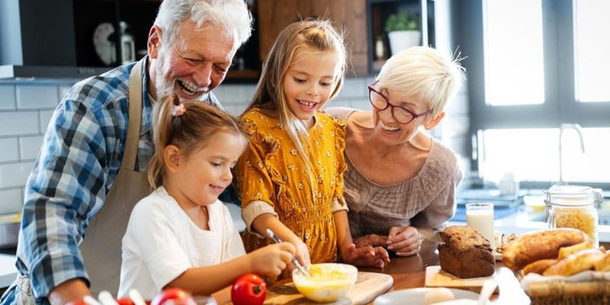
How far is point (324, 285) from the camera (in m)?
1.71
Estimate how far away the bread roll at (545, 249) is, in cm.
161.9
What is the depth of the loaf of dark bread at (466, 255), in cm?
189.9
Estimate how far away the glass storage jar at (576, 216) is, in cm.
190.6
